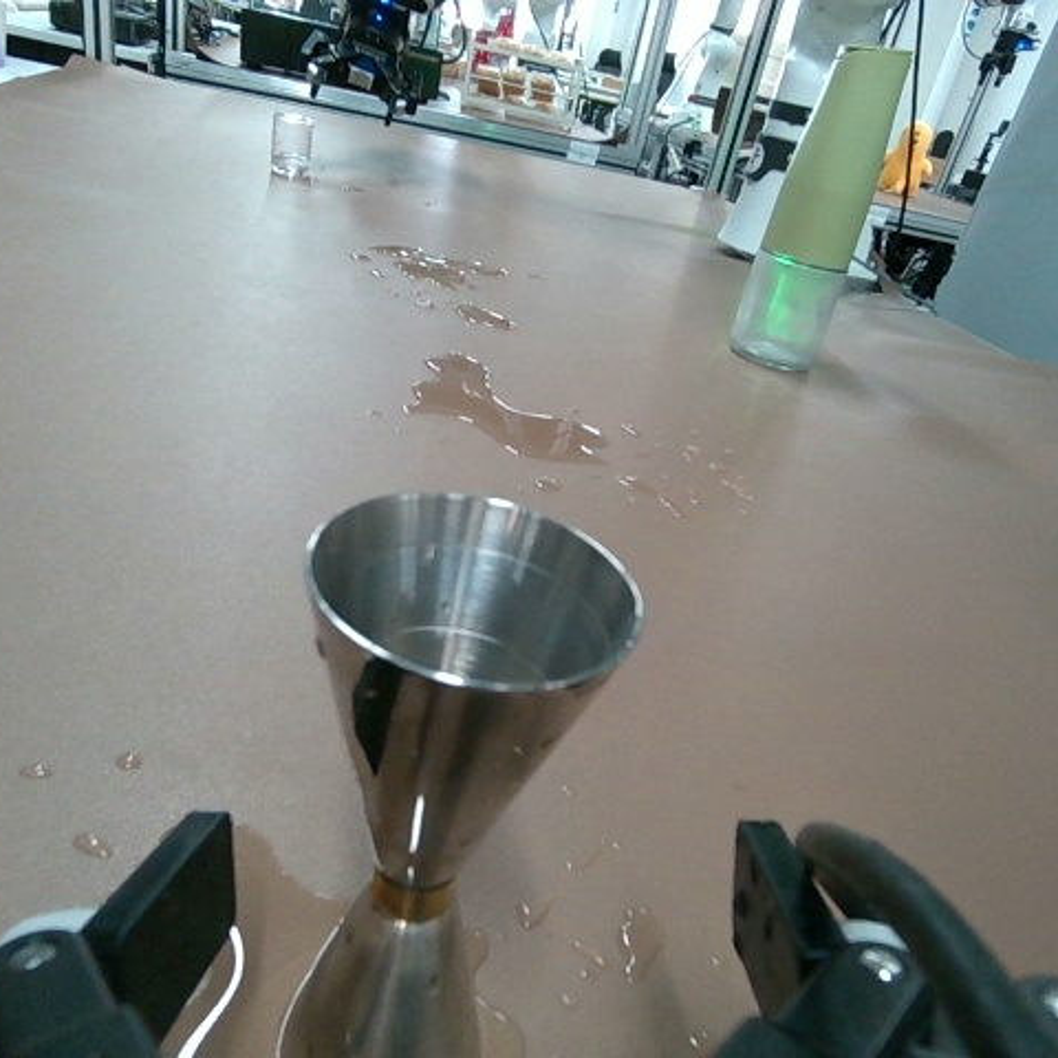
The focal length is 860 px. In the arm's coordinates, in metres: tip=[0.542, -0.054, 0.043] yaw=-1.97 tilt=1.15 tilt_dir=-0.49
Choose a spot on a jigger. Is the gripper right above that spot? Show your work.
Jigger: pixel (474, 618)
Where the gripper would land: (484, 861)
Offset right in the picture ≈ -0.010 m
Offset up in the picture ≈ 0.008 m
Picture right, in the arm's axes = (cos(yaw), sin(yaw)) = (cos(-1.97), sin(-1.97)) = (-0.389, -0.921)
Picture up, in the arm's axes = (-sin(yaw), cos(yaw)) = (0.921, -0.389)
Move = offset right × picture right + offset up × picture up = -0.010 × (-0.389, -0.921) + 0.008 × (0.921, -0.389) = (0.011, 0.006) m
Goal = tip + move = (0.542, -0.054) + (0.011, 0.006) = (0.553, -0.048) m
Length of the move = √(0.011² + 0.006²) = 0.013 m
Lined up (within 0.02 m)? 0.013 < 0.02, so yes
